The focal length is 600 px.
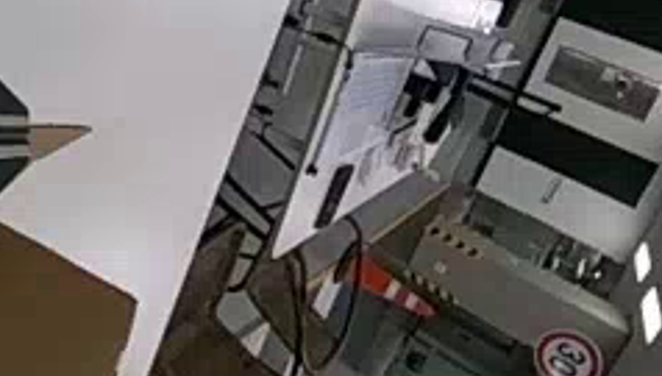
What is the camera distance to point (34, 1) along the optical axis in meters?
0.313

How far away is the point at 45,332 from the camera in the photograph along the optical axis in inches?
10.01

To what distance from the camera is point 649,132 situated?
8.049m

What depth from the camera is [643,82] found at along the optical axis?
7.924 metres

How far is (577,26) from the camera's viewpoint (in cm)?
792.3

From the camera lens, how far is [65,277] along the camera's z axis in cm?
25.2

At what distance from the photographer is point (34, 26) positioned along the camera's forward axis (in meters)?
0.321

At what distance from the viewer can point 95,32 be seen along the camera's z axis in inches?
14.33

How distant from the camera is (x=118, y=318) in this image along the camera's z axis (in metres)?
0.249
